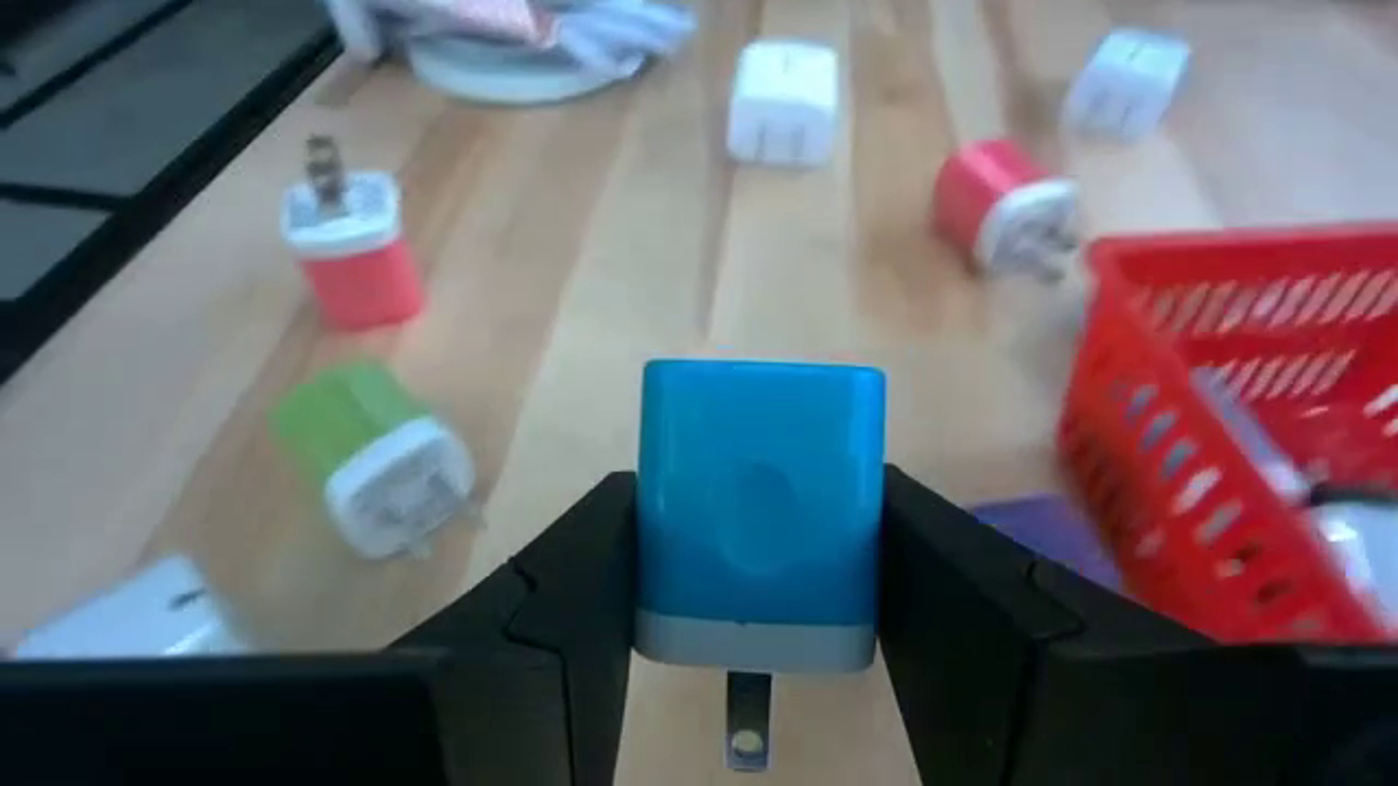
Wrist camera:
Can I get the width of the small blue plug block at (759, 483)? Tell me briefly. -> About 3.0 centimetres, judging by the image.
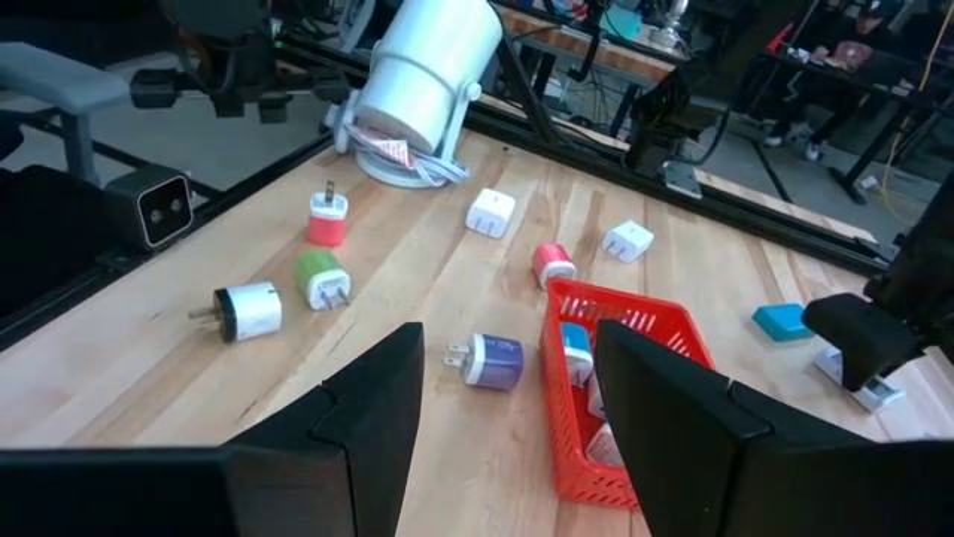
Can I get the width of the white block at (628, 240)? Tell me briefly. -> About 4.2 centimetres, judging by the image.
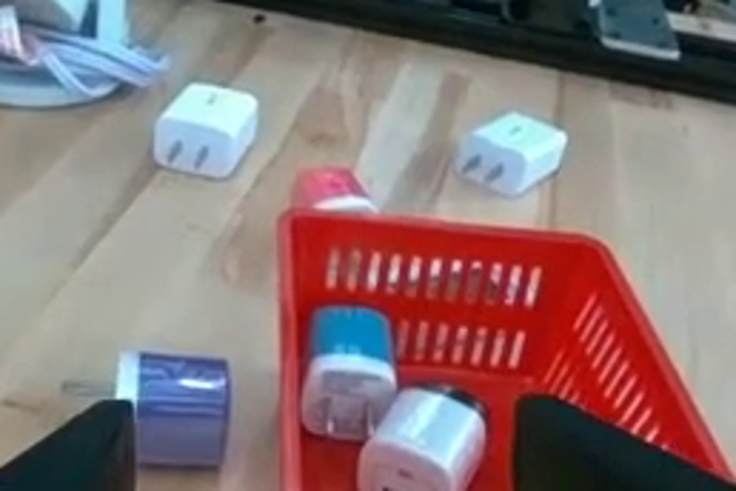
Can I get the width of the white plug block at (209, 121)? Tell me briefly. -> About 4.6 centimetres, judging by the image.
